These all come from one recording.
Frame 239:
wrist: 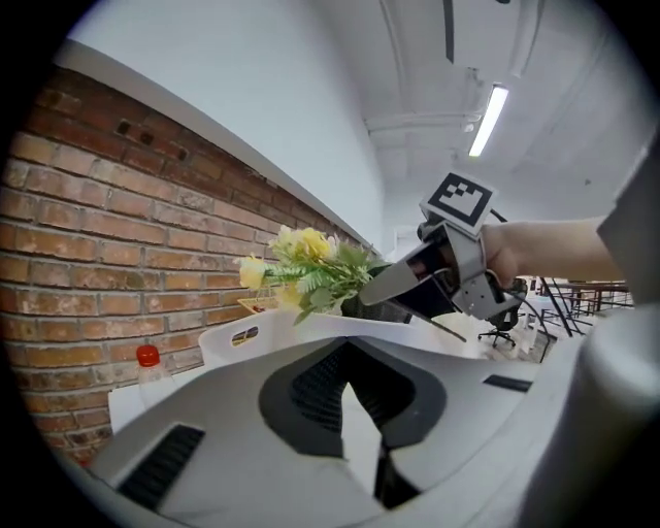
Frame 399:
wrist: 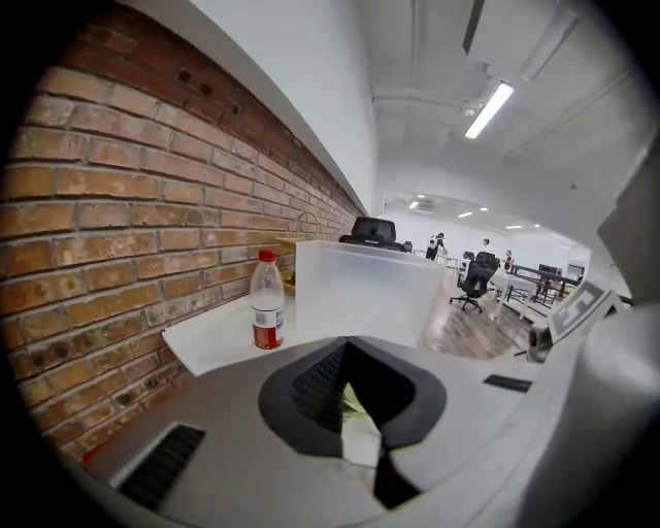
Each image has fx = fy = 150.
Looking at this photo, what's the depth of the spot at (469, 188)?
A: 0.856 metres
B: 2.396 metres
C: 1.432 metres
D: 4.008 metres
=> B
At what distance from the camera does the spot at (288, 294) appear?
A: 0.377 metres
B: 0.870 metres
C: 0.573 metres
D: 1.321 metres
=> C
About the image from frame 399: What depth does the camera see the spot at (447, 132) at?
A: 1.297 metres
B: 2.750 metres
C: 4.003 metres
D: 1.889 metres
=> D
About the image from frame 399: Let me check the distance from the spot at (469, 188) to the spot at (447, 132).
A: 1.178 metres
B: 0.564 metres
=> A
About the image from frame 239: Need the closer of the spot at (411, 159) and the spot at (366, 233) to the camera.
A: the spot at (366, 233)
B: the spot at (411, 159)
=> A
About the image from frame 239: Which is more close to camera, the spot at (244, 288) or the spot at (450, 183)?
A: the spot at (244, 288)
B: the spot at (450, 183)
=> B
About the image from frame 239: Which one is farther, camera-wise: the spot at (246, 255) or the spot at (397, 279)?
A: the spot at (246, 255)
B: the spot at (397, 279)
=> A
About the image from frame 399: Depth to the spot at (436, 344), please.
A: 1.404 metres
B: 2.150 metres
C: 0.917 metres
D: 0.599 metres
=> A
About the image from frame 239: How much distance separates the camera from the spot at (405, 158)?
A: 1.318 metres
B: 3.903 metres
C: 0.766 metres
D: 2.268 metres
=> D
